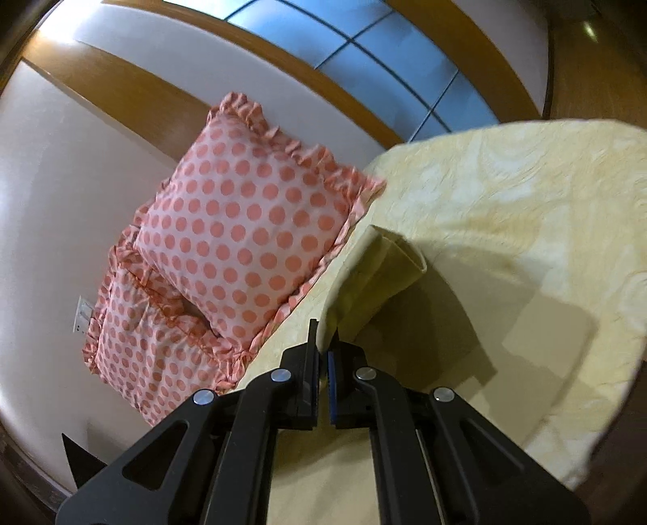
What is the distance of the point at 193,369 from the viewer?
489mm

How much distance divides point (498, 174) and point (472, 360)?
0.561 feet

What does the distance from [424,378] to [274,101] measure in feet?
2.14

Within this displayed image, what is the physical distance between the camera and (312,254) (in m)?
0.42

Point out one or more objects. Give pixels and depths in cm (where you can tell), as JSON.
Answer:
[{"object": "bedspread", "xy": [526, 202], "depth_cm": 14.1}, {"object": "pants", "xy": [380, 279]}, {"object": "wooden headboard band", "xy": [162, 93]}]

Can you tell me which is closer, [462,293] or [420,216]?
[462,293]

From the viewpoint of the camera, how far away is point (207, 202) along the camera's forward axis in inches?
16.28

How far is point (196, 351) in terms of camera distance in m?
0.50

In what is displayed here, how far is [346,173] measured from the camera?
0.47 meters

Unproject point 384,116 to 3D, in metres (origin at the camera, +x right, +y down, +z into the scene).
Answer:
(0.281, -0.670, 0.961)

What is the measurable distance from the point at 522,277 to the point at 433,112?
49.30 inches

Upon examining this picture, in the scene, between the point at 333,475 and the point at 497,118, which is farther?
the point at 497,118

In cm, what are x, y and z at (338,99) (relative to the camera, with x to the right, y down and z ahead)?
(4.5, -44.4, 56.9)

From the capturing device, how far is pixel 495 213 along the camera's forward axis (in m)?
0.17

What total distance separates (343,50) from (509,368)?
1245 mm

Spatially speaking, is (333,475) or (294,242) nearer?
(333,475)

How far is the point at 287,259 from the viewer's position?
0.42 meters

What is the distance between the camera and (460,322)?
0.484ft
